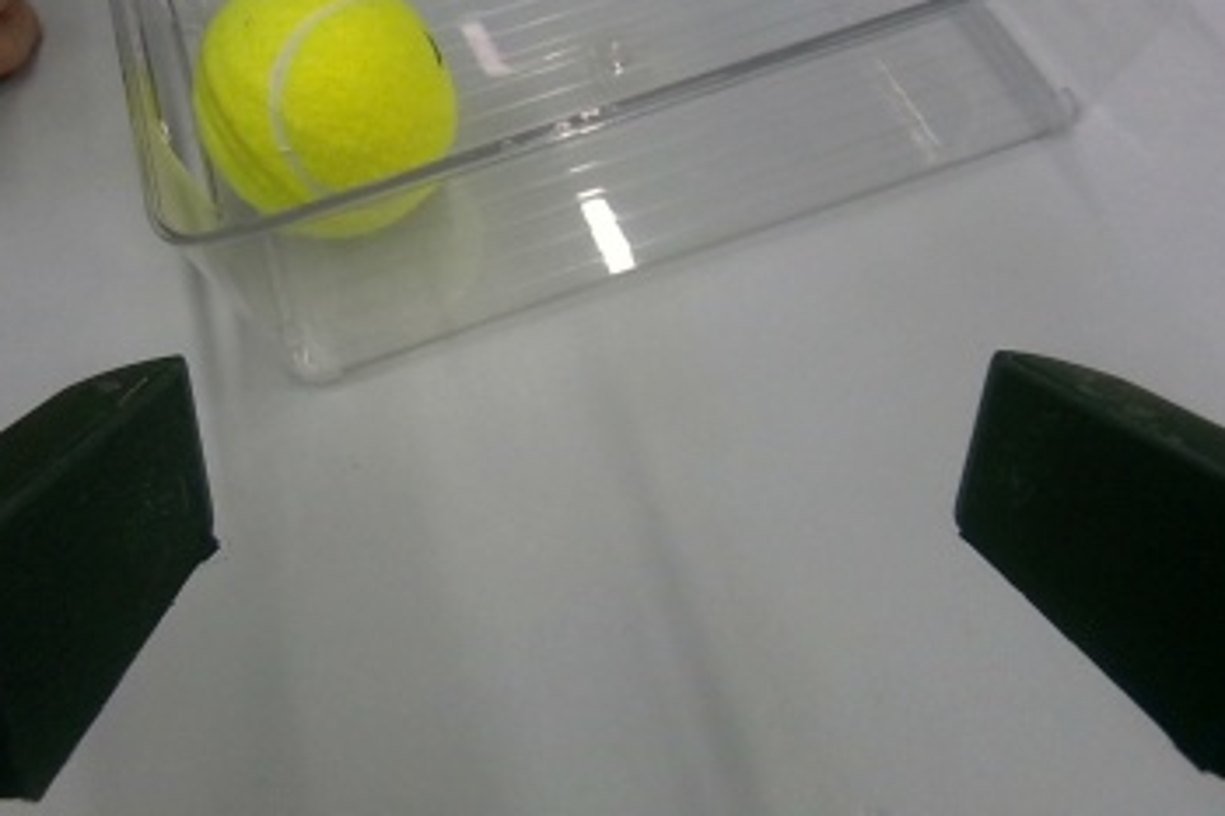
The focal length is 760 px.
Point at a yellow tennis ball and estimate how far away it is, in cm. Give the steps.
Position in the image: (323, 89)
Endpoints: (198, 117), (435, 42)
Size in pixels = √((435 − 198)² + (117 − 42)²) = 249 px
Real size ≈ 6.2 cm
Depth = focal length × real size ÷ size in pixels = 760 × 6.2 ÷ 249 = 18.9 cm
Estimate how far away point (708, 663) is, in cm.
18.5
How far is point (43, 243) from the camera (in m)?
0.243
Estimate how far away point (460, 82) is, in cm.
25.8
